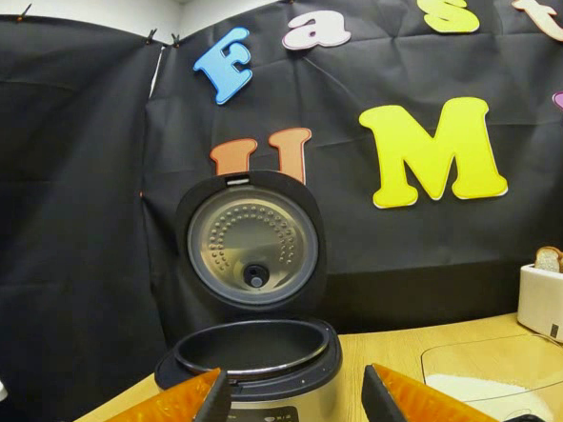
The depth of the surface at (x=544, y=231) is 52.7 cm.
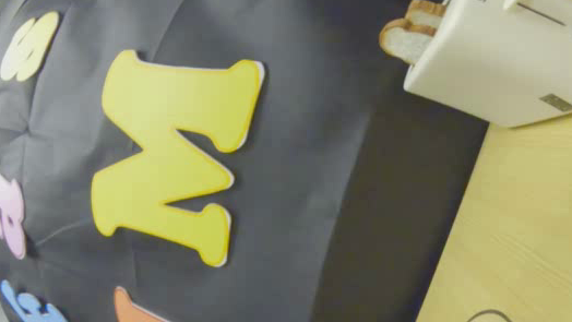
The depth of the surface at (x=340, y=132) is 50.1 cm.
